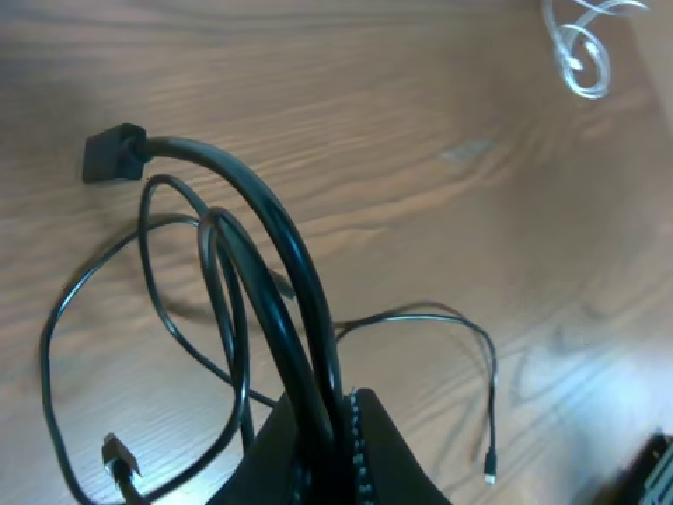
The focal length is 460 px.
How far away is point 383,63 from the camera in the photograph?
0.453 meters

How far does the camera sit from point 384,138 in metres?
0.436

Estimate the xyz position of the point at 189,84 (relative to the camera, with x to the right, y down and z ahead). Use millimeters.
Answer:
(-112, -128, 345)

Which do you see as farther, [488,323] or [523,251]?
[523,251]

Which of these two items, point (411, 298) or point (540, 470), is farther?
point (540, 470)

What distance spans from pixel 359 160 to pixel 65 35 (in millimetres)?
242

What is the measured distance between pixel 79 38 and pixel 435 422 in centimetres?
41.4

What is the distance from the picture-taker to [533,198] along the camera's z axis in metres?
0.538

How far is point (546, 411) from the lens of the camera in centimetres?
48.6

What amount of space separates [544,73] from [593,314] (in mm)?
317

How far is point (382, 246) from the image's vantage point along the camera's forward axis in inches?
16.24

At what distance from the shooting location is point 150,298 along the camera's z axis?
305 mm

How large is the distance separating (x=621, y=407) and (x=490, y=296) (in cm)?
25.6

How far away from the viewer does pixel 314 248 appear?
376 mm

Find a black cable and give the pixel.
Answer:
(282, 232)

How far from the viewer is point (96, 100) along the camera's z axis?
1.012 ft

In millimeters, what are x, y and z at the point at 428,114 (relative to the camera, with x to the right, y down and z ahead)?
(95, -143, 472)
